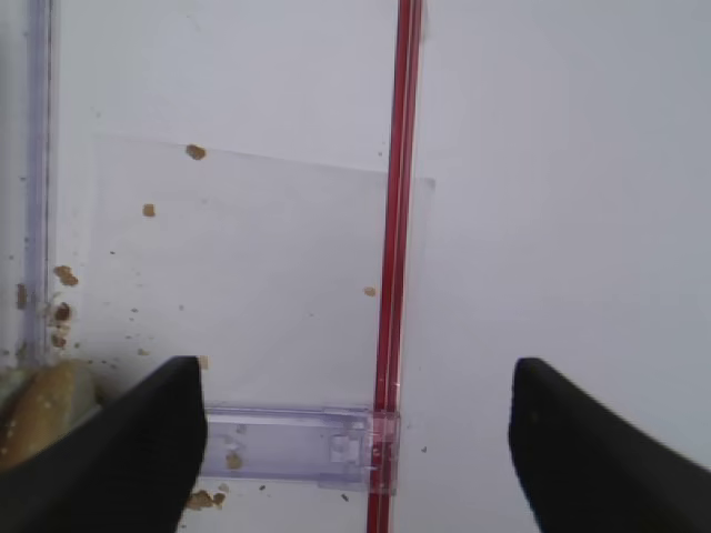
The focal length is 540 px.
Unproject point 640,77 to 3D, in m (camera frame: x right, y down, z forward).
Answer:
(0.128, -0.078, 0.248)

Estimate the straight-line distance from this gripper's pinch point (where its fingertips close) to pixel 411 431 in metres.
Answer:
0.152

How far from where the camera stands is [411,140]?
24.9cm

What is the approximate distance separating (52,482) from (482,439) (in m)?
0.221

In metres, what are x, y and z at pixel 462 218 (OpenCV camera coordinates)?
(0.048, -0.015, 0.252)

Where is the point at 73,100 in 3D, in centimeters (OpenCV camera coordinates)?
(-12.8, -6.7, 24.7)

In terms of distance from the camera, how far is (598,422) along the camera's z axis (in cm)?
8.9

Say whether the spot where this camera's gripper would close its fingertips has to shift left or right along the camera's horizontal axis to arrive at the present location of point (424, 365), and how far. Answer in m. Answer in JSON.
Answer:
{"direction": "right", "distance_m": 0.032}

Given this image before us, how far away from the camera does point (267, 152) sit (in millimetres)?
249

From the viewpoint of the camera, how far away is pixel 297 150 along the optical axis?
0.817ft

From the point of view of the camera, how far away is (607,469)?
0.078 m

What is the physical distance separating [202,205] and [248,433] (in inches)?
4.31

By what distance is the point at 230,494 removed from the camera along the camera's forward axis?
261 millimetres

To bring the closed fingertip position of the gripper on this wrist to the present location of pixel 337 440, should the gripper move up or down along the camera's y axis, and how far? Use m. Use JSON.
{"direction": "down", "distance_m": 0.058}

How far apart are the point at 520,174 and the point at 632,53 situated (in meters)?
0.073

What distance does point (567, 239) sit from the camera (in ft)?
0.830

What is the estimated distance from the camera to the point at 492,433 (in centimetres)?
25.9

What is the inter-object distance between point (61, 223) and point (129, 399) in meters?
0.186

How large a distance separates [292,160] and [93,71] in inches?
3.81

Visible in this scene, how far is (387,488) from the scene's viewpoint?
261 mm

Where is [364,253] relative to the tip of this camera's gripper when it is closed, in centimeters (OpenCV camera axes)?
(0.3, -3.1, 13.3)

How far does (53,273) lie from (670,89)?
294 millimetres
